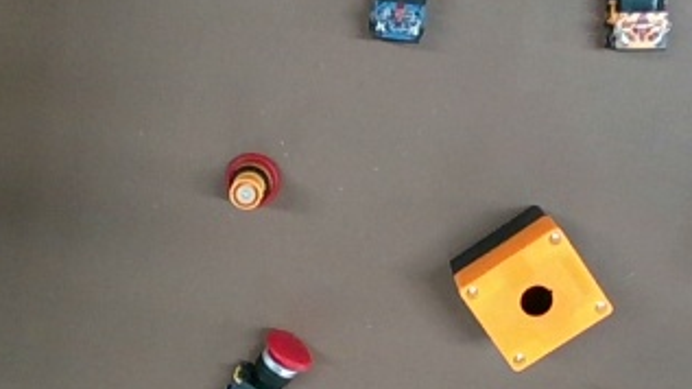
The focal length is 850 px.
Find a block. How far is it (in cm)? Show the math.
Pixel: (525, 280)
Edge pixels: (479, 321), (577, 255)
Size in pixels = √((577 - 479)² + (321 - 255)²) = 118 px
Real size ≈ 7.7 cm
Distance from the camera = focal length × real size / size in pixels = 850 × 7.7 / 118 = 55.5 cm
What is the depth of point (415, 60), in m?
0.584
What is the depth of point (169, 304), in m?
0.625
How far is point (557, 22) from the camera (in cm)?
57.9
